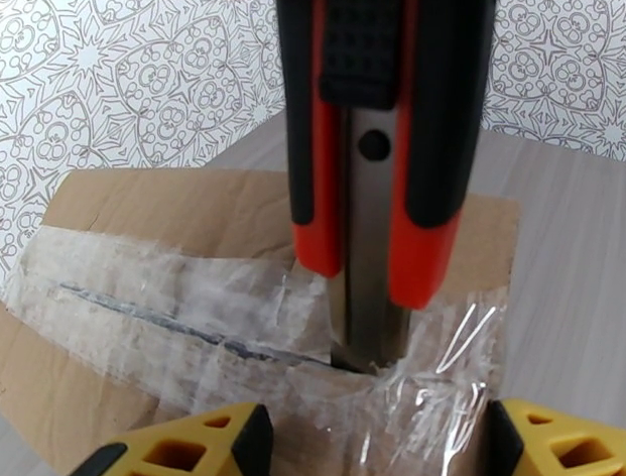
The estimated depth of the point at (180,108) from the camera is 57 cm.
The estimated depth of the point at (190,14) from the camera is 52 cm.
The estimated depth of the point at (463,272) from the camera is 11 cm.
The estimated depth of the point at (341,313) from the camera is 9 cm.
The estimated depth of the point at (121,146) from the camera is 51 cm.
